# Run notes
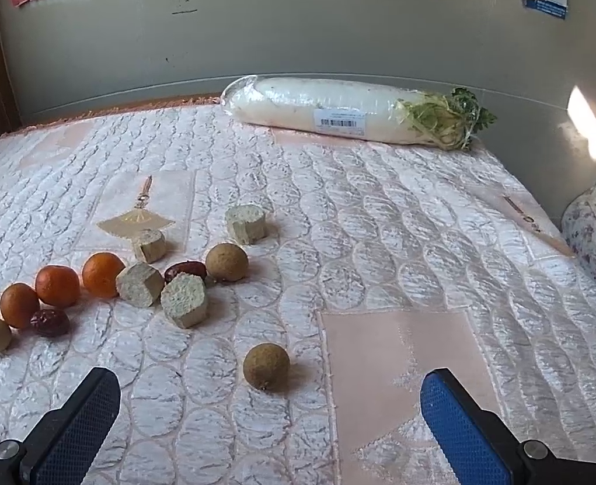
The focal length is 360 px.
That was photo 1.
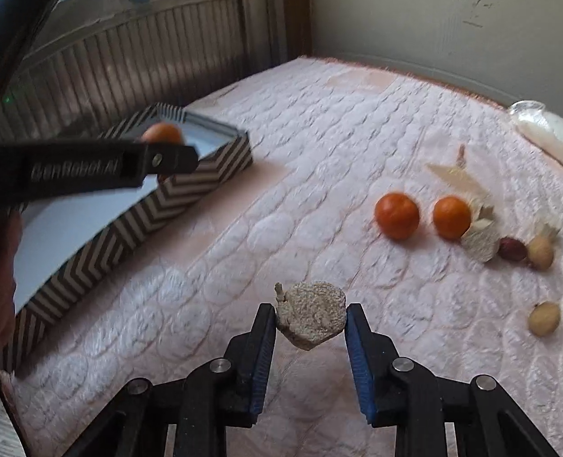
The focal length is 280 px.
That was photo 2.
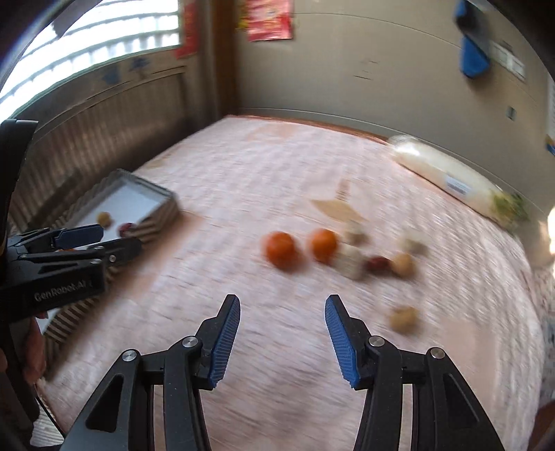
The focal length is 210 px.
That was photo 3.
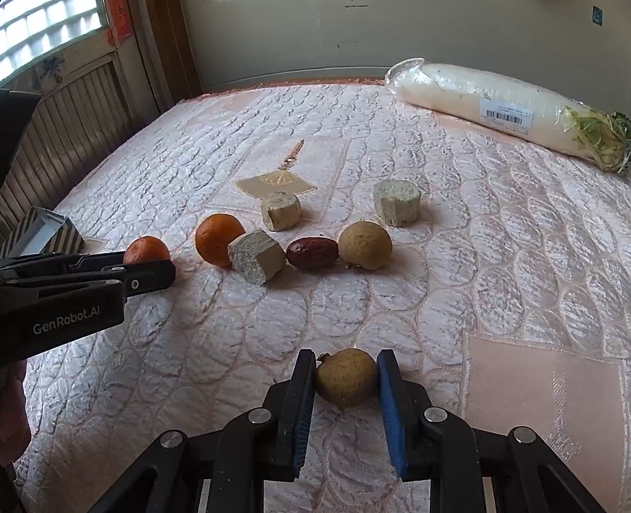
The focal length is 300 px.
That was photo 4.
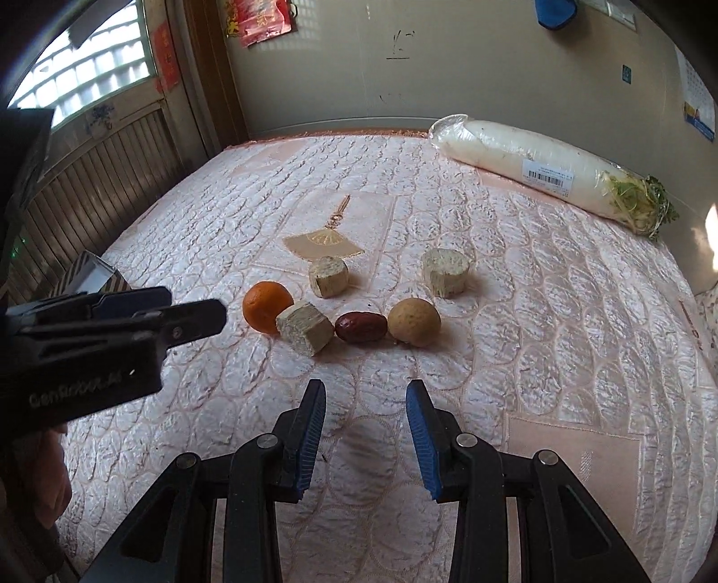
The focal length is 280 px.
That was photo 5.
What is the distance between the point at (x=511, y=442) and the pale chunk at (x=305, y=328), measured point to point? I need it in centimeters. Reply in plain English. ~12.2 cm
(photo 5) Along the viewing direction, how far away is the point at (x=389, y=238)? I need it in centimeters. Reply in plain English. Roughly 21.8 cm.
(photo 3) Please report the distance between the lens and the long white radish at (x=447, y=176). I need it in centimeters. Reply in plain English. Roughly 28.5 cm from the viewpoint.
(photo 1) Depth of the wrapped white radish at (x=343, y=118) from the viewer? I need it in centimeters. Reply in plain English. 40.5 cm, roughly.
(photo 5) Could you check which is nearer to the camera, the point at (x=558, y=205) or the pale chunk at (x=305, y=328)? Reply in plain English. The pale chunk at (x=305, y=328) is closest.
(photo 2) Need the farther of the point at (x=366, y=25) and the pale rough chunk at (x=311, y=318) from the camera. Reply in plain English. Farther: the point at (x=366, y=25)
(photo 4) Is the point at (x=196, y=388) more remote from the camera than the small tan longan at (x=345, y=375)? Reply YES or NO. YES
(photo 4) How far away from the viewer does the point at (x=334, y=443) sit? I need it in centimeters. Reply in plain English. It's 10.3 cm away.
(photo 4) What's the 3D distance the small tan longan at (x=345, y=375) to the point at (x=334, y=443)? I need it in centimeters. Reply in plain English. I'd say 3.2 cm.
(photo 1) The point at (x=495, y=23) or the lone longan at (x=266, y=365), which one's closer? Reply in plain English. Looks like the lone longan at (x=266, y=365).
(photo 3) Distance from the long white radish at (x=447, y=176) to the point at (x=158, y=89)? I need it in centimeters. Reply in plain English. My estimate is 75.4 cm.
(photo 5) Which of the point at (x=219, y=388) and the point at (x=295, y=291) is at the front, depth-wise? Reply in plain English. Going with the point at (x=219, y=388).
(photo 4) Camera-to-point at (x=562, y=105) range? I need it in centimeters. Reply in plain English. It's about 19.9 cm away.
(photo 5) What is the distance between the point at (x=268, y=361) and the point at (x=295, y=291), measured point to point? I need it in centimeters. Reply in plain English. Around 5.8 cm.
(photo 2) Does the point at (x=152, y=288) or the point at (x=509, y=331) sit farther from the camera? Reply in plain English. The point at (x=152, y=288) is the more distant one.
